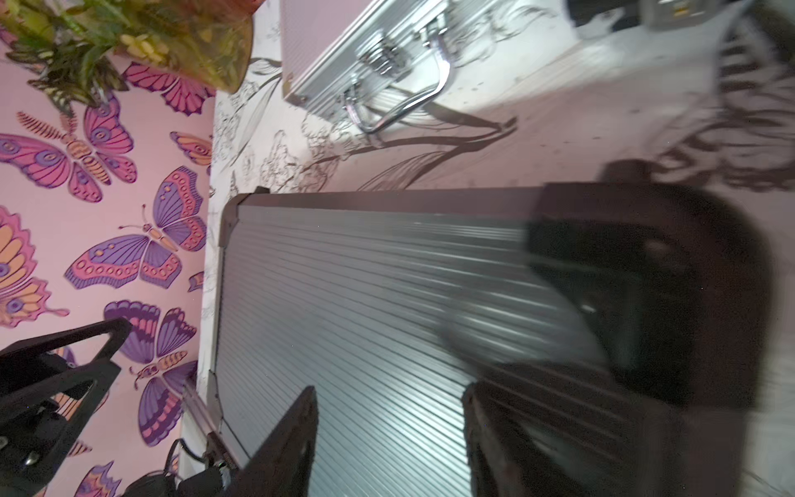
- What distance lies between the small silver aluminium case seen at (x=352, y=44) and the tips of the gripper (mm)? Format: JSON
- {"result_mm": 232}
